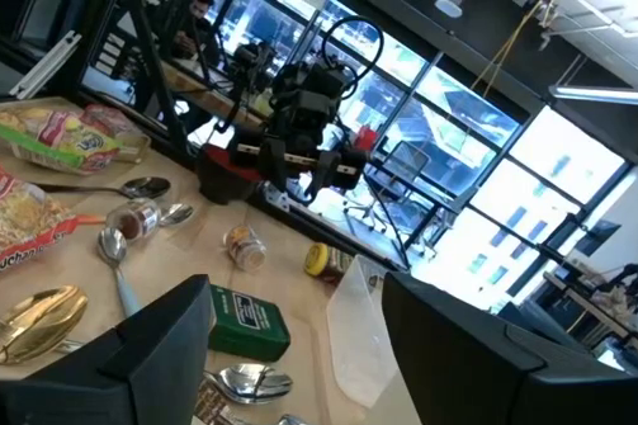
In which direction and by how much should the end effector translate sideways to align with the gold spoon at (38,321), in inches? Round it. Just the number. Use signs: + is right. -6
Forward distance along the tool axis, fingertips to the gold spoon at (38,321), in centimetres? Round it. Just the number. 13
